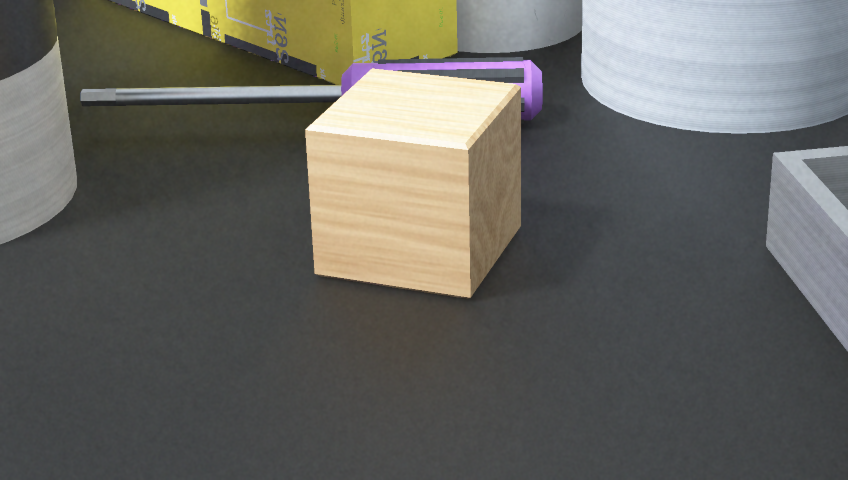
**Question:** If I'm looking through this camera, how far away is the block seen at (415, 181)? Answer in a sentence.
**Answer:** It's about 0.347 m away.

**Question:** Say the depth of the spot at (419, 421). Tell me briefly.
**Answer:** Maybe 0.314 m.

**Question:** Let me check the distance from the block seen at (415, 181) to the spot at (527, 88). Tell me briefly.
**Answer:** Just about 0.097 m.

